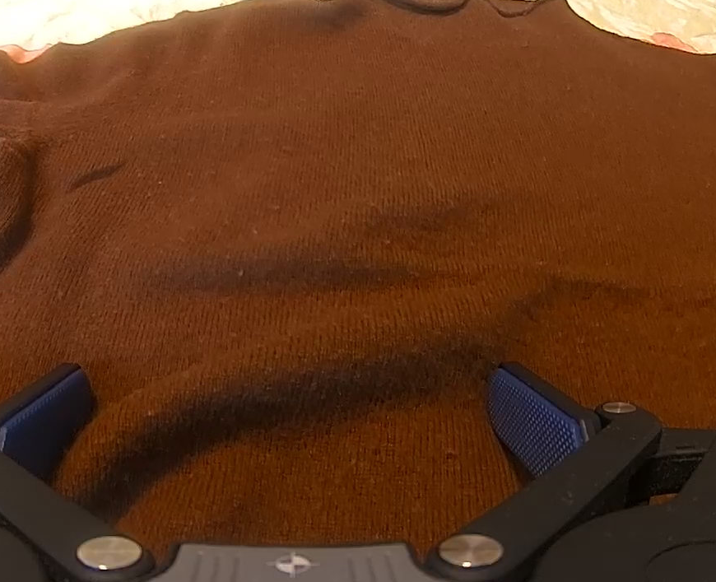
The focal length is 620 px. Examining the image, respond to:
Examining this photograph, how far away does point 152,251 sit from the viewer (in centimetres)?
17.1

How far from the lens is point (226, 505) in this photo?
0.121 meters

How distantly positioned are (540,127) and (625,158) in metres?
0.039

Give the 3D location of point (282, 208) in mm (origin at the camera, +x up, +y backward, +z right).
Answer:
(26, -190, -23)

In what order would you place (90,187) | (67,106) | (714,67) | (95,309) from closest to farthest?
(95,309), (90,187), (67,106), (714,67)

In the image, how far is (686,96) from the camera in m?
0.296

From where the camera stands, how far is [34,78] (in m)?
0.240

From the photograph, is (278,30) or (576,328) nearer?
(576,328)

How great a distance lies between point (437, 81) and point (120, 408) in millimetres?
205

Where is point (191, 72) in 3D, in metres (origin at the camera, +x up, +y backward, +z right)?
(0.096, -0.253, -0.073)

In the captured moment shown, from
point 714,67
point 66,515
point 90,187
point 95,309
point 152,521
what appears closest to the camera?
point 66,515

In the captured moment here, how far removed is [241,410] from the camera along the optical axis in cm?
13.3

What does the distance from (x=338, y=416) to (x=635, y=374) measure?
0.084 metres

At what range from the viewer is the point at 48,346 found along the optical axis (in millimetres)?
144

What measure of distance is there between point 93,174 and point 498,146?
0.492 feet

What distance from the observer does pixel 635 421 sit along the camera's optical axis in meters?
0.094

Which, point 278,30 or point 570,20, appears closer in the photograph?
point 278,30

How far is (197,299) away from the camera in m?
0.162

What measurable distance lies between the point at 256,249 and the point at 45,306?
0.203ft

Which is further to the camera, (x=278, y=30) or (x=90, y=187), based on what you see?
(x=278, y=30)

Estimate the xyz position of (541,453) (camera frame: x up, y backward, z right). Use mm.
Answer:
(-32, -114, 36)

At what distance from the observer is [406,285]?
17.3 cm
